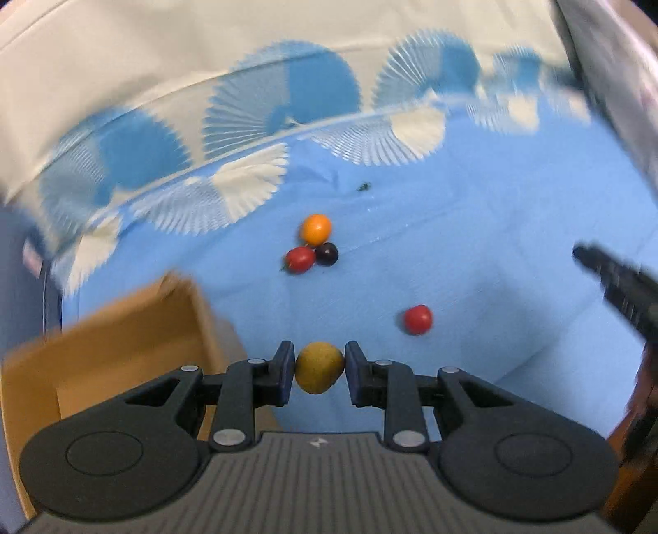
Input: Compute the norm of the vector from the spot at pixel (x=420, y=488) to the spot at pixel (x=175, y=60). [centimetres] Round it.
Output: Estimated: 48 centimeters.
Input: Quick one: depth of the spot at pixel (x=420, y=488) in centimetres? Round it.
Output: Its depth is about 4 centimeters.
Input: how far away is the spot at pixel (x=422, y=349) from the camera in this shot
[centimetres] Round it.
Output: It's roughly 32 centimeters from the lens.
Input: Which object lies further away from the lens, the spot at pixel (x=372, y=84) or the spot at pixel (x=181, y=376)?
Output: It's the spot at pixel (x=372, y=84).
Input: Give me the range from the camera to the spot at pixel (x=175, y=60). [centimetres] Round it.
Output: The camera is 31 centimeters from the spot at pixel (x=175, y=60).
